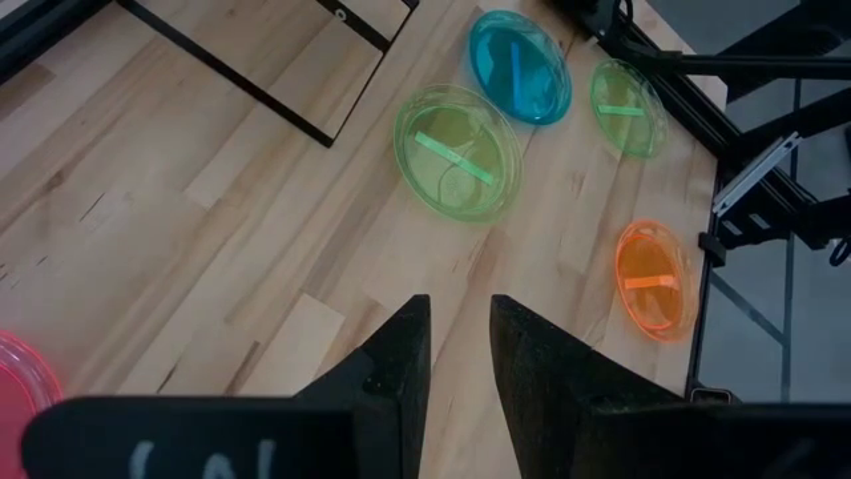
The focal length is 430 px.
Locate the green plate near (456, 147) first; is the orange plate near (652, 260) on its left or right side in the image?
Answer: Right.
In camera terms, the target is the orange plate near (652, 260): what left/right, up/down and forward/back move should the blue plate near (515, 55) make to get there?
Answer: 187 mm to the right / 259 mm down / 27 mm forward.
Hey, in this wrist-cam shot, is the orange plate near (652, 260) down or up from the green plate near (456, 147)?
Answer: Down.
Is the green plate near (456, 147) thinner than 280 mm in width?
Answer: Yes.
